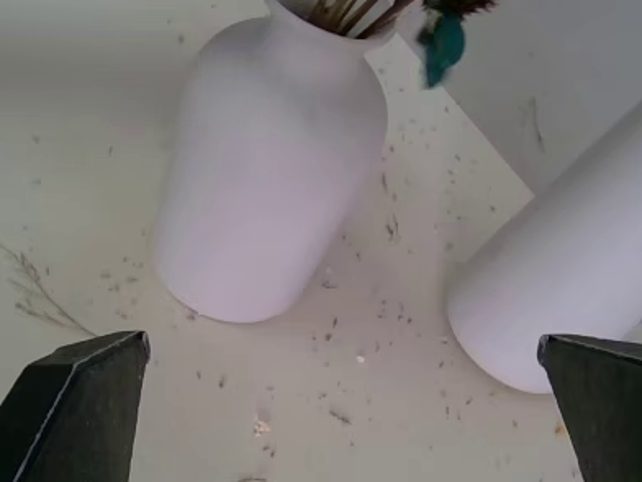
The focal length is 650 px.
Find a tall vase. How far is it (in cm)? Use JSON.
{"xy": [282, 115], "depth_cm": 21.3}
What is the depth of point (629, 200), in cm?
24.7
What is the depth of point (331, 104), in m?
0.21
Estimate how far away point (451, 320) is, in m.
0.33
